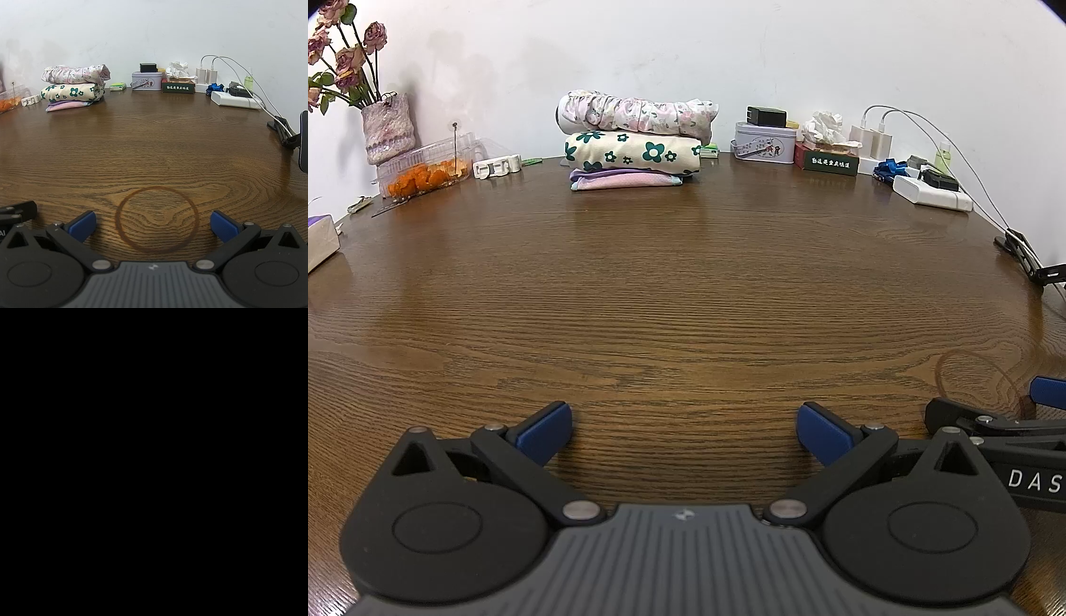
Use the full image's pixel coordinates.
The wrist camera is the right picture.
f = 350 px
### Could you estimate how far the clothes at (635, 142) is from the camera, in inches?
16.1 in

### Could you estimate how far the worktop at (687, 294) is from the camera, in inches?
9.3 in

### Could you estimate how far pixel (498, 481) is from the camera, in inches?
2.8 in

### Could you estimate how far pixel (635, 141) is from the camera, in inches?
16.1 in

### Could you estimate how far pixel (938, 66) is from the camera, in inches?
17.6 in

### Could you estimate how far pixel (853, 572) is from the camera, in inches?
1.6 in

